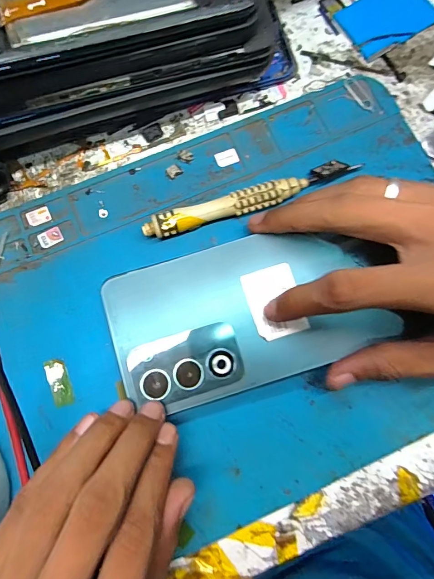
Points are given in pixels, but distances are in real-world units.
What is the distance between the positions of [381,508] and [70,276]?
0.198 m

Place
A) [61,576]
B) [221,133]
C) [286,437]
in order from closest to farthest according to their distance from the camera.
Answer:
[61,576] → [286,437] → [221,133]

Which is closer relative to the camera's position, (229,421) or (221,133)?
(229,421)

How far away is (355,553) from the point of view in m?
0.336

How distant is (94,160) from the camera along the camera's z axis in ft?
0.675

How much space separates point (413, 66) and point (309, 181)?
113 mm

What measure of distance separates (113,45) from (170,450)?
175mm

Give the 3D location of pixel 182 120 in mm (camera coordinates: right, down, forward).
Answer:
(-21, -102, 212)

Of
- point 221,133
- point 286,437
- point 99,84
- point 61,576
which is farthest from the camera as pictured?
point 221,133

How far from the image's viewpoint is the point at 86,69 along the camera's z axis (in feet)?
0.503

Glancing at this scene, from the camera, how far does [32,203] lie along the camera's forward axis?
0.652ft

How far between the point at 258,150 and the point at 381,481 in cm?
18.9

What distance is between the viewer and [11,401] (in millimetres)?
147

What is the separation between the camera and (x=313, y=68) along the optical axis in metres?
0.223

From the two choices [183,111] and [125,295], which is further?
[183,111]

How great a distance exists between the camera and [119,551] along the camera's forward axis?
0.127m

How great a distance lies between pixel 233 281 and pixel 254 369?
0.045 meters

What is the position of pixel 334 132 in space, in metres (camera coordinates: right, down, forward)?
(0.070, -0.094, 0.214)

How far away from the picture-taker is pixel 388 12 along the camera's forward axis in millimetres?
230

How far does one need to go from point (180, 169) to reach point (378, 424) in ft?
0.570

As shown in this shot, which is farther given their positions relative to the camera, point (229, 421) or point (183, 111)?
point (183, 111)

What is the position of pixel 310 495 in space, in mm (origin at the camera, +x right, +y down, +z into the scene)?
(46, 102, 185)

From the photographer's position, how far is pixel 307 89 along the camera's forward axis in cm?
22.0
